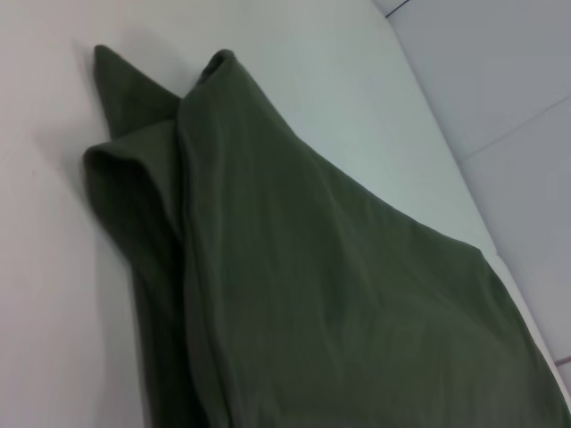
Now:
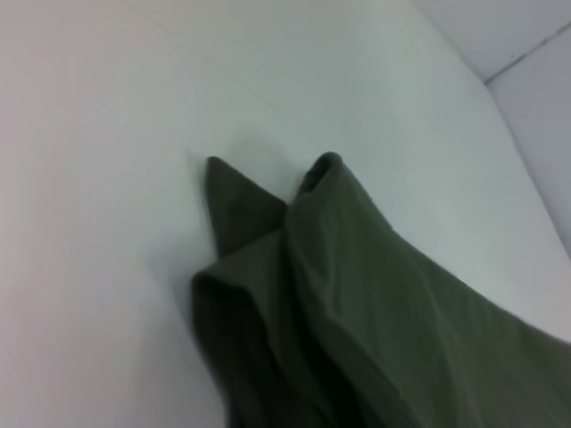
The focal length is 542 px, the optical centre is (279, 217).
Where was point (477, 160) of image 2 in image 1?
[377, 86]
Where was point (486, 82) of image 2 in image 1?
[387, 16]
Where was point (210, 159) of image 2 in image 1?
[97, 47]
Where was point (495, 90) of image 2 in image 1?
[396, 25]
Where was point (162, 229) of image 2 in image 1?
[50, 112]
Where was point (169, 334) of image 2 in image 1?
[62, 208]
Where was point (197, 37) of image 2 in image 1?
out of view
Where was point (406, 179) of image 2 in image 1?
[307, 96]
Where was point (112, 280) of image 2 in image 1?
out of view
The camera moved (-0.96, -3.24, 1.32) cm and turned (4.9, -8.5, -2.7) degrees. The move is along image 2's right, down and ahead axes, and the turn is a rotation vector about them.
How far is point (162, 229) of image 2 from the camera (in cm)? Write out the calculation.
Same point in image 1: (50, 112)
Lens distortion: small
With the camera's turn undone = (50, 112) rotated by (-4.9, 8.5, 2.7) degrees = (146, 155)
Shift in y = 155 - 229 = -74 px
Pixels from centre = 155 - 217 = -62 px
Depth = (focal length × move down - pixels from centre × move ahead) / shift = (542 × (-3.24) - (-62) × 1.32) / (-74) = (-1756.08 - (-81.84)) / (-74) = -1674.24 / (-74) = 22.6 cm
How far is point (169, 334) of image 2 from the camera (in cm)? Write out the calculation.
Same point in image 1: (62, 208)
Lens distortion: small
With the camera's turn undone = (62, 208) rotated by (-4.9, 8.5, 2.7) degrees = (150, 246)
Shift in y = 246 - 334 = -88 px
Pixels from centre = 246 - 217 = 29 px
Depth = (focal length × move down - pixels from centre × move ahead) / shift = (542 × (-3.24) - 29 × 1.32) / (-88) = (-1756.08 - 38.28) / (-88) = -1794.36 / (-88) = 20.4 cm
